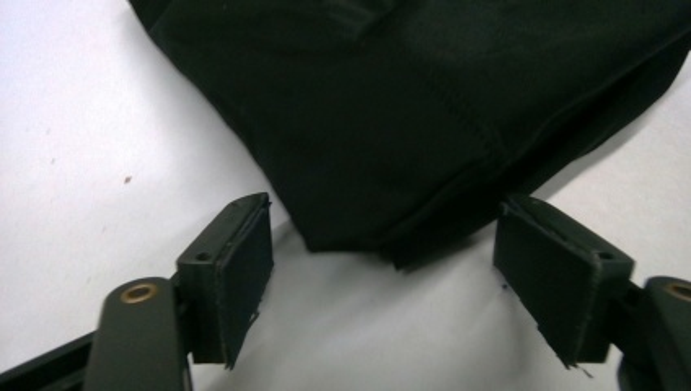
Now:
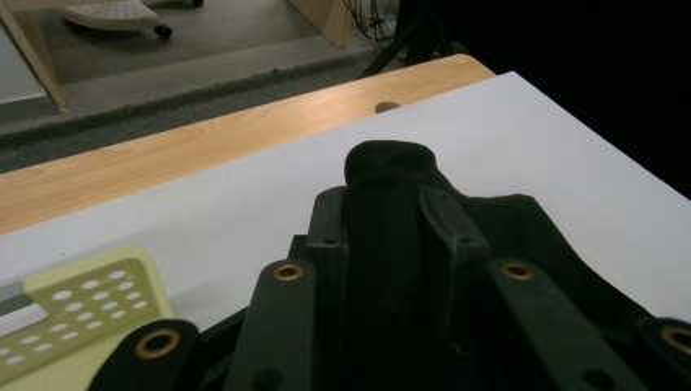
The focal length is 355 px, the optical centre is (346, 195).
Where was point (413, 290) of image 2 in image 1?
moved
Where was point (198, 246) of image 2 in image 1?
out of view
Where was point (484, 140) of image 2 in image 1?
out of view
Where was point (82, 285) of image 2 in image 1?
out of view
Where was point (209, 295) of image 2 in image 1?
out of view
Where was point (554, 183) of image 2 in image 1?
out of view
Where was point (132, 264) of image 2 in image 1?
out of view
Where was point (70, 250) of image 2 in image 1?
out of view
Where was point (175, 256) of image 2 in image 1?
out of view
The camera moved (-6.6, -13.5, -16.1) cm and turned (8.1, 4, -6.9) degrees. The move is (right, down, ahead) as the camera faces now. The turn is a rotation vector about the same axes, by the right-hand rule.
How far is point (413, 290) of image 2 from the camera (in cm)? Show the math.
Match in image 1: it moved, so can't triangulate
Estimated depth ≈ 8.5 cm
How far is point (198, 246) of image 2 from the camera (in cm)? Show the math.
Match in image 1: out of view, so can't triangulate
Estimated depth ≈ 32.2 cm
